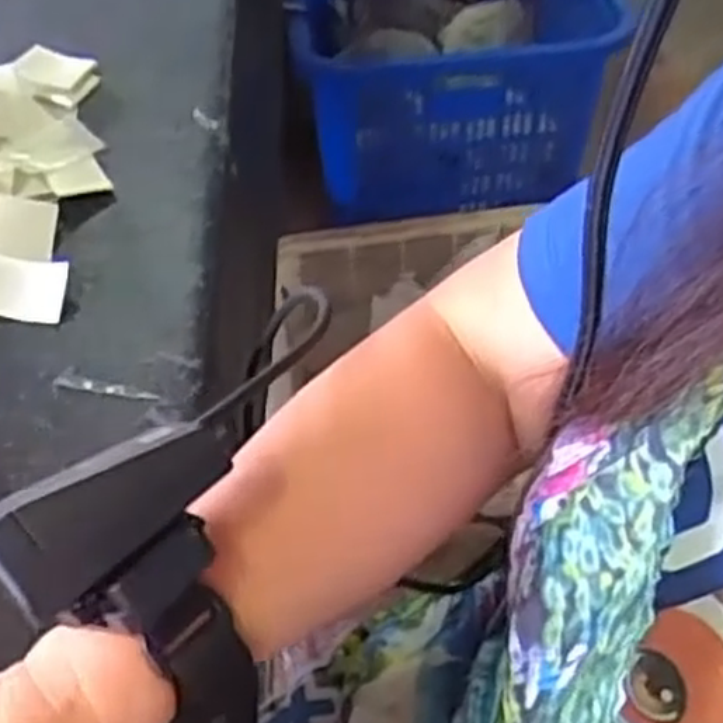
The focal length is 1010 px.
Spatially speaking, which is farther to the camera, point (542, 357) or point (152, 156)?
point (152, 156)

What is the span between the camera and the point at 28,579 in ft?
0.862

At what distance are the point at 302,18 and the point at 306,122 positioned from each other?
0.141 metres

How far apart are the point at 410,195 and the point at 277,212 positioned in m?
0.205

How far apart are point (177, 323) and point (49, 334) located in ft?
0.204

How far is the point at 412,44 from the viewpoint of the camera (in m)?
1.587

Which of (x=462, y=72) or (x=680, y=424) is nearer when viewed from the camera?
(x=680, y=424)

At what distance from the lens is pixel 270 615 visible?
1.014ft

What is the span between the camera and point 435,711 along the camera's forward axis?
1.653ft

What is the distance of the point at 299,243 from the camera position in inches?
49.32

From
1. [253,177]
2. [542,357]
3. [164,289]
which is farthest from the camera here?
[253,177]

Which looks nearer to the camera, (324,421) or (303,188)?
(324,421)

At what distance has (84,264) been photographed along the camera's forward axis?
1.676 feet

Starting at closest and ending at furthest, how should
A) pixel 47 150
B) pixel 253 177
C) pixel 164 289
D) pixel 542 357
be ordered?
pixel 542 357 → pixel 164 289 → pixel 47 150 → pixel 253 177

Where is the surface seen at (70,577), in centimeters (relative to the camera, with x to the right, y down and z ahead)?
(-7.7, 5.8, 26.8)

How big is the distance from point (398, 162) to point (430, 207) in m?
0.086

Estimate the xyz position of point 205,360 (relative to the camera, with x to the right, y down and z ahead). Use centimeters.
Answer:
(-7.3, -0.1, 46.8)

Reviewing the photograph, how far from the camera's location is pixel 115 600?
272 millimetres

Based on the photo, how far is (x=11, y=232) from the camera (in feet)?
1.661

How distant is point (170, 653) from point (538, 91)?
1210 millimetres

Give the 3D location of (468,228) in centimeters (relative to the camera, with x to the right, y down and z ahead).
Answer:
(13.6, -17.1, 129.3)

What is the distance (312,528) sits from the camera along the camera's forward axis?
31.4 cm

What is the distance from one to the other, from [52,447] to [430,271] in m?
0.931
